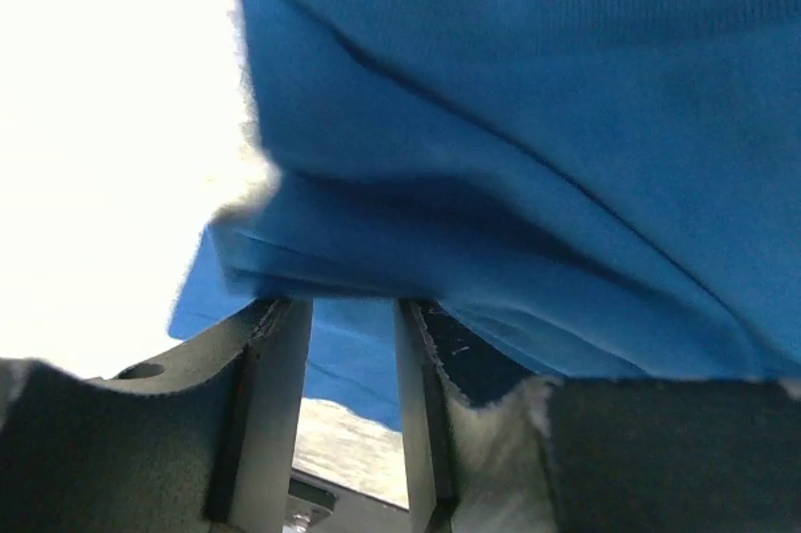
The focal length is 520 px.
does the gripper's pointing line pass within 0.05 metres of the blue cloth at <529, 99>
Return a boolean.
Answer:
False
